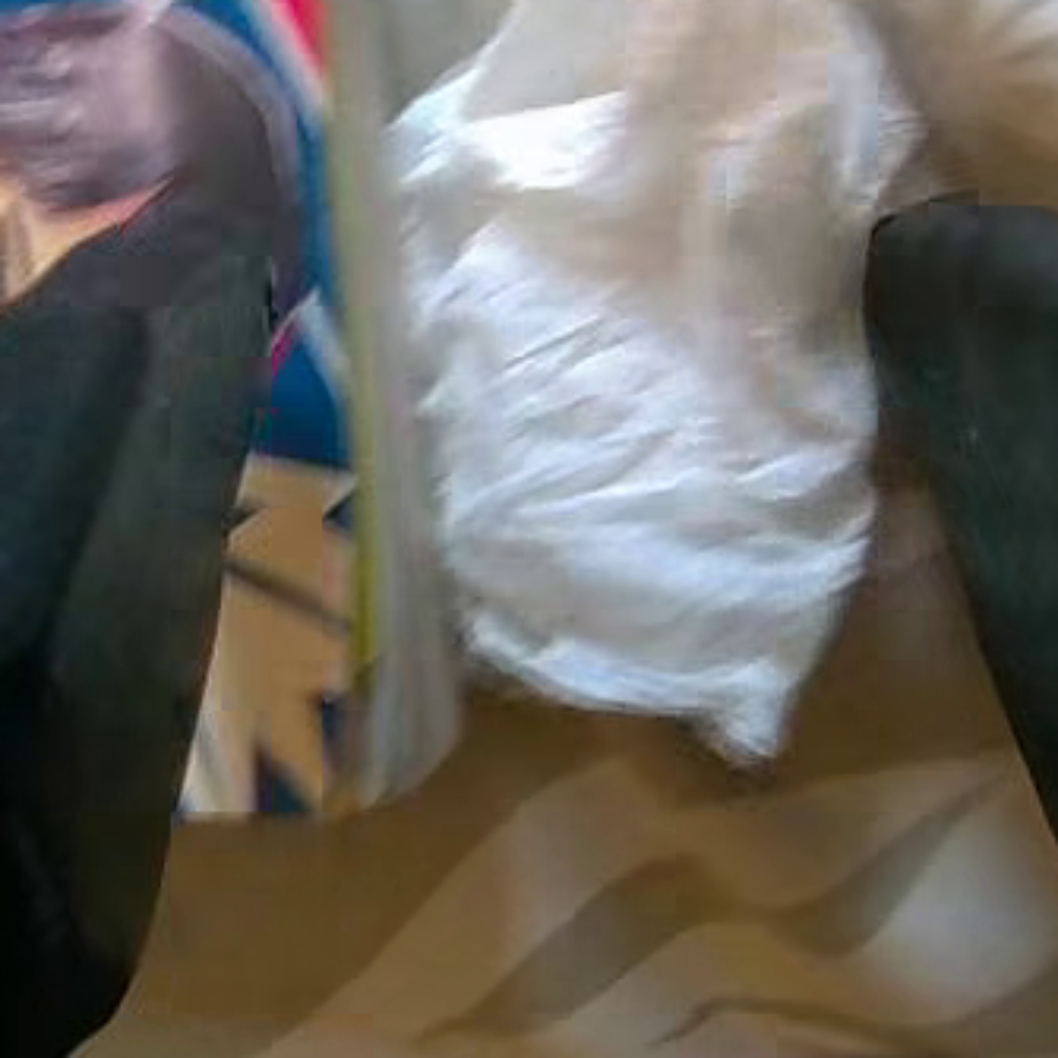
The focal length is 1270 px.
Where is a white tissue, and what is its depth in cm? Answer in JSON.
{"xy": [642, 191], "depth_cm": 10.1}
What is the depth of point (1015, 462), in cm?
8.2
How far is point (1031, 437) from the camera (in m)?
0.079
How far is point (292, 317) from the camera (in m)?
0.108
